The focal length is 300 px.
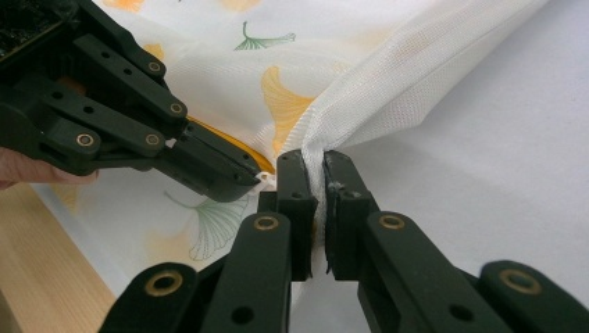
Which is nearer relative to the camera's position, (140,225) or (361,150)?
(361,150)

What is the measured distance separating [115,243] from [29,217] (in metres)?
0.112

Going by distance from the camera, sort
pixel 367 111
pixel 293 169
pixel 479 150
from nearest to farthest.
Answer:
pixel 293 169 → pixel 367 111 → pixel 479 150

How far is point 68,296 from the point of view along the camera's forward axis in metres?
0.200

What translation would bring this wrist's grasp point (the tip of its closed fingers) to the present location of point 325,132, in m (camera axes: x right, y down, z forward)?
(0.003, -0.021, 0.001)

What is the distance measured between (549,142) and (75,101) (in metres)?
0.195

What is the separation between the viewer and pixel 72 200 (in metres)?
0.214

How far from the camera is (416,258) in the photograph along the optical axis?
5.9 cm

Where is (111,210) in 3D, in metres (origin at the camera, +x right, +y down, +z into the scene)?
(-0.119, 0.028, 0.196)

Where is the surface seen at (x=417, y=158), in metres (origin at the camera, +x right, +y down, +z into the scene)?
(0.060, -0.004, 0.146)

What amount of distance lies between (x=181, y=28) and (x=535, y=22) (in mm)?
234

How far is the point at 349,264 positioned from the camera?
0.080 meters

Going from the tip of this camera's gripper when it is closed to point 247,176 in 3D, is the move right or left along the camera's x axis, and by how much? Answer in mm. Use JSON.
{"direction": "left", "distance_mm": 29}

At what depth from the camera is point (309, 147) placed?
0.360 ft

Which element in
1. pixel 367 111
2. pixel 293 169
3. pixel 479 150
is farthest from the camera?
pixel 479 150

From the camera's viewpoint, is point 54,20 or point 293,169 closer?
point 293,169

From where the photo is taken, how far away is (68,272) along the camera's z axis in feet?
0.678

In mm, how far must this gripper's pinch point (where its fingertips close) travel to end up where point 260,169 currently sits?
36

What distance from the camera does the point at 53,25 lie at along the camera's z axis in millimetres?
117

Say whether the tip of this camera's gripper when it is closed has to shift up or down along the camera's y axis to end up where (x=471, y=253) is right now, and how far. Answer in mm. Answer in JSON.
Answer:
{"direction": "down", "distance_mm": 28}

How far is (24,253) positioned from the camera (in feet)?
0.739

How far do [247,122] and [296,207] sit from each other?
101 mm

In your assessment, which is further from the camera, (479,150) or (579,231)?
(479,150)

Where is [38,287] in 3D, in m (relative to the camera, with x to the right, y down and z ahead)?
(-0.179, 0.085, 0.210)

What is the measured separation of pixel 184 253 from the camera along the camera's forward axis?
0.165 meters

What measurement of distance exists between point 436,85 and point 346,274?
0.304 ft

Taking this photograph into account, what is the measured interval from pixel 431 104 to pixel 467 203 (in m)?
0.046
